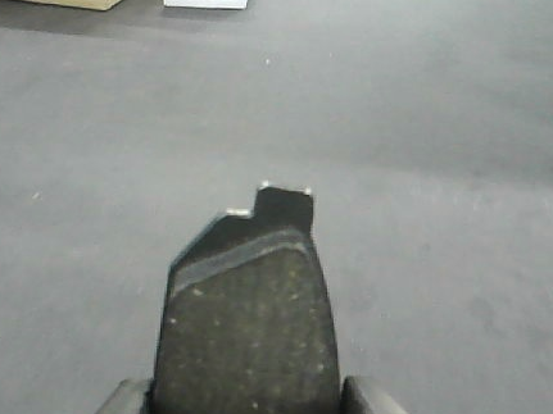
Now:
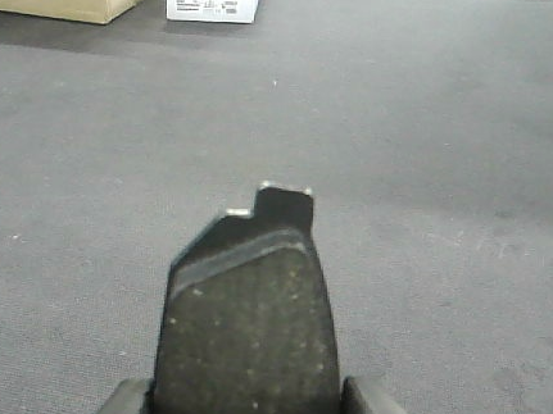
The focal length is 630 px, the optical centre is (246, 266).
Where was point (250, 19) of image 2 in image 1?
[243, 5]
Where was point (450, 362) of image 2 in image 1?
[429, 293]
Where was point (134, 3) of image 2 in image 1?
out of view
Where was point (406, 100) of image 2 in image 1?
[390, 76]
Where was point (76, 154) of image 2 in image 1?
[86, 125]
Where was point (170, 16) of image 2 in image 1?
[166, 2]
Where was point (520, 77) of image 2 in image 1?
[495, 55]
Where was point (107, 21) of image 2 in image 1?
[107, 7]
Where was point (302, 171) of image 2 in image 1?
[294, 138]
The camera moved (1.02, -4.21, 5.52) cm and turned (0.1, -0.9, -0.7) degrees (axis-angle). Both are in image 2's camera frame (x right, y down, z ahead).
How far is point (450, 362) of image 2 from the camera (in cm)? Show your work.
Same point in image 1: (429, 293)
Lens distortion: small
With the camera's turn undone = (429, 293) rotated by (-0.1, 0.9, 0.7) degrees = (439, 297)
Shift in y = 297 - 362 = -65 px
Pixels from centre = 297 - 266 = 31 px
Depth = (focal length · move down - pixels from centre · move ahead) / shift = (630 · (-4.21) - 31 · 5.52) / (-65) = (-2652.3 - 171.12) / (-65) = -2823.42 / (-65) = 43.4 cm
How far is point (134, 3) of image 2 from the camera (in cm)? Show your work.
Same point in image 1: out of view, so can't triangulate
Estimated depth ≈ 100.0 cm
